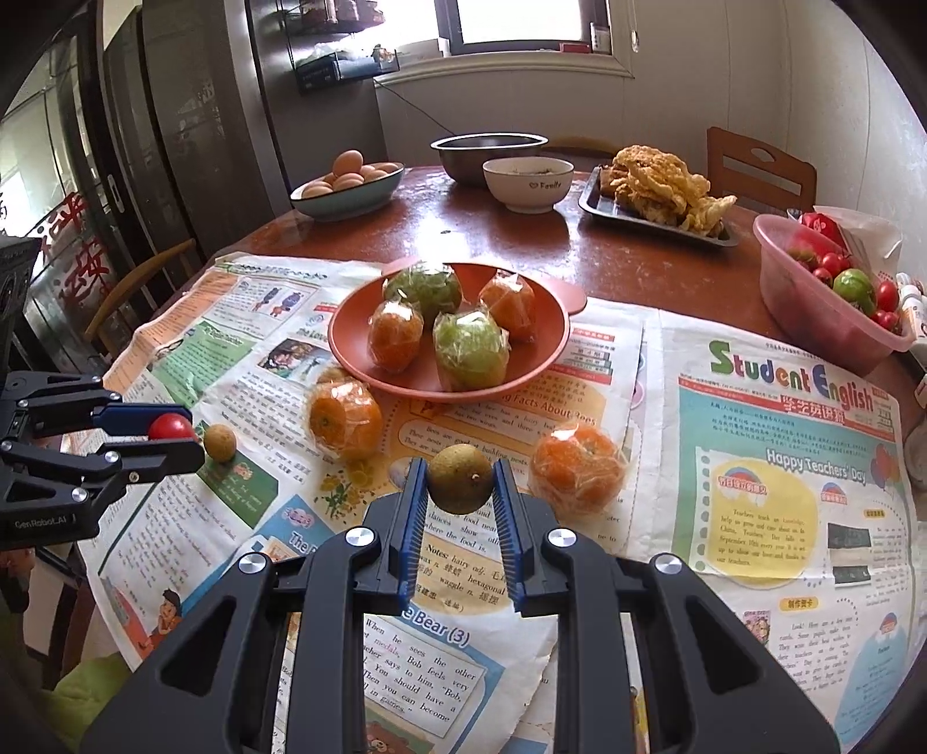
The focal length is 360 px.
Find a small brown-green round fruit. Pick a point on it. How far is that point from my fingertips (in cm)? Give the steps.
Where the fingertips would meet: at (462, 480), depth ≈ 12.9 cm
Small brown-green round fruit: at (461, 482), depth ≈ 11.0 cm
Forward = object depth - fingertip depth = 11.0 - 12.9 = -1.9 cm
Right of the fingertips ≈ 0.0 cm
Down from the fingertips ≈ -0.5 cm
Distance = √(forward² + right² + down²) = √((-1.9)² + 0.0² + (-0.5)²) = 2.0 cm
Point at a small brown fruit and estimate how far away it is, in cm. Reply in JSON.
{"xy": [221, 442], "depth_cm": 18.1}
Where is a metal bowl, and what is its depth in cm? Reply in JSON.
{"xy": [490, 148], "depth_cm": 41.9}
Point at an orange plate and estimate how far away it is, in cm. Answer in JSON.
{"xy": [348, 348], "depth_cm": 22.5}
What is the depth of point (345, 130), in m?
0.890
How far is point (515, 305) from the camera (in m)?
0.208
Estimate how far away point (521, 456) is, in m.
0.175
